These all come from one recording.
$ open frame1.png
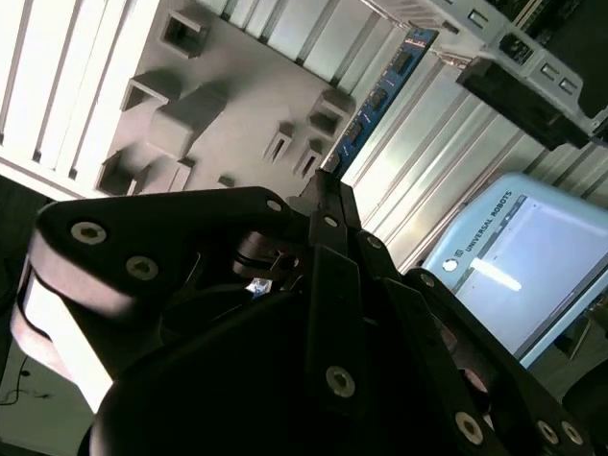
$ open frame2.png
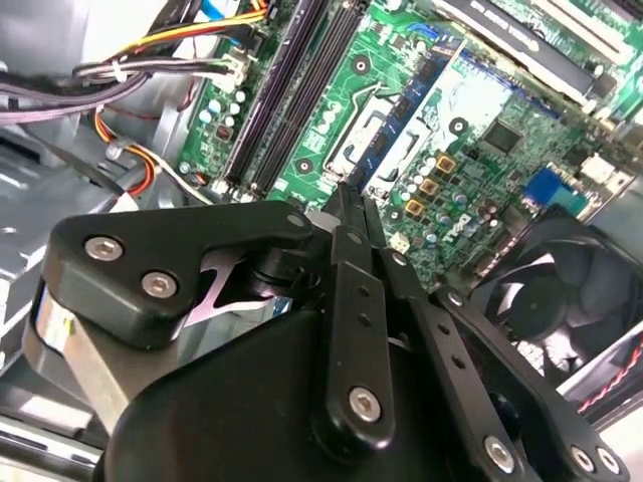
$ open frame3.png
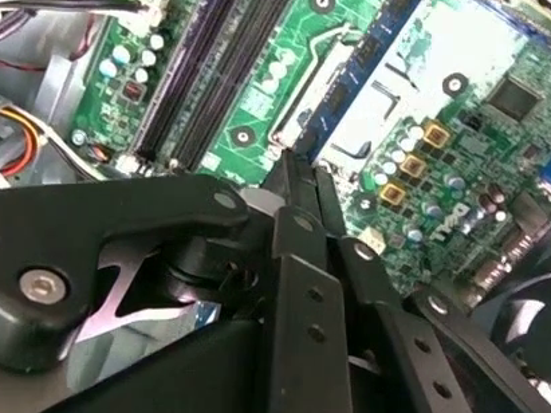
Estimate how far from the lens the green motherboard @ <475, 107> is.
264 millimetres
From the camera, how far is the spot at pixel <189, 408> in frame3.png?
68 millimetres
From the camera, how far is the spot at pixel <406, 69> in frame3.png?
255 millimetres
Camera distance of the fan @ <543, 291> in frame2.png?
208 millimetres
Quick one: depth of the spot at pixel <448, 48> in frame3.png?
251 millimetres
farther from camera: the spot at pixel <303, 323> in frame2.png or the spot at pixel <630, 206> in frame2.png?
The spot at pixel <630, 206> in frame2.png
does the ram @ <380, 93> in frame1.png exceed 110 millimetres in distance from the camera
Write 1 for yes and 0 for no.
1
